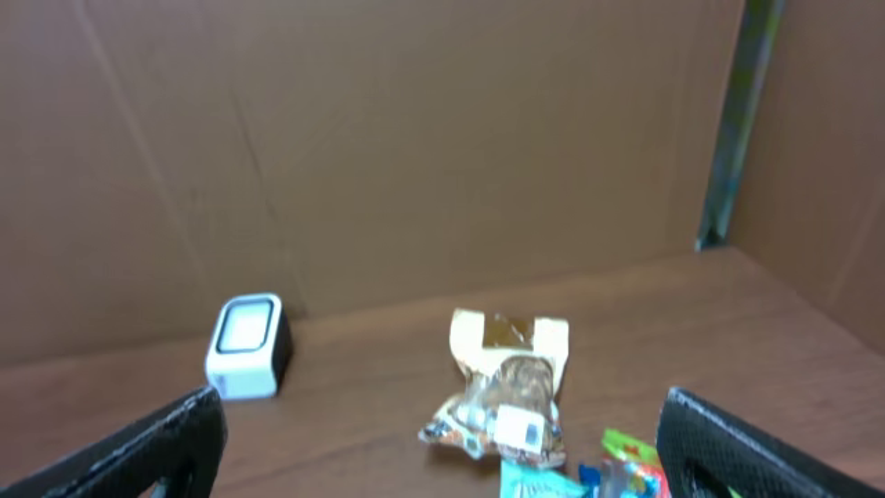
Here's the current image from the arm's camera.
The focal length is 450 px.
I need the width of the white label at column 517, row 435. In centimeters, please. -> 5.0cm
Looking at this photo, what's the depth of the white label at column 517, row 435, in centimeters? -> 47.1cm
